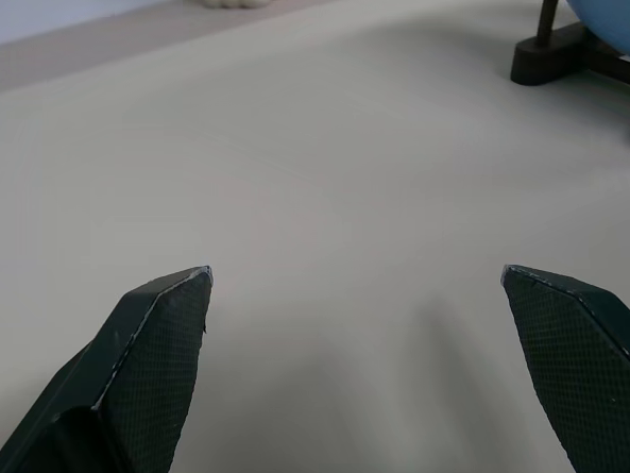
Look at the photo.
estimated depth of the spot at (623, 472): 6 centimeters
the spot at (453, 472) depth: 9 centimeters
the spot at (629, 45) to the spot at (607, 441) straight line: 21 centimeters
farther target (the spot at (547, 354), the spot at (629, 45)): The spot at (629, 45)
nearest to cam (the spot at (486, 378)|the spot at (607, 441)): The spot at (607, 441)
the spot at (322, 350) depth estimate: 12 centimeters
